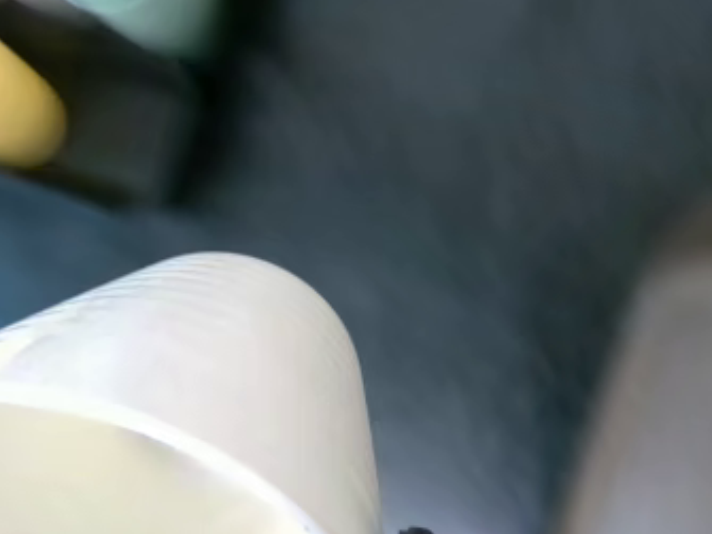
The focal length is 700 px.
In camera coordinates, the white cup located at (86, 484) has a depth of 11.8 cm.
From the camera's viewpoint, the closer of the surface at (587, 235) and the surface at (96, 264) is the surface at (587, 235).
The dark worktop located at (445, 205) and the white cup located at (86, 484) sit about 27.6 cm from each other.
The dark worktop located at (445, 205) sits 36.9 cm from the camera.
The surface at (383, 94) lies at a distance from the surface at (96, 264) of about 19.4 cm.
The distance from the camera to the surface at (383, 94) is 38.5 cm.
Checking the surface at (311, 149) against the surface at (122, 488), the one with less depth is the surface at (122, 488).
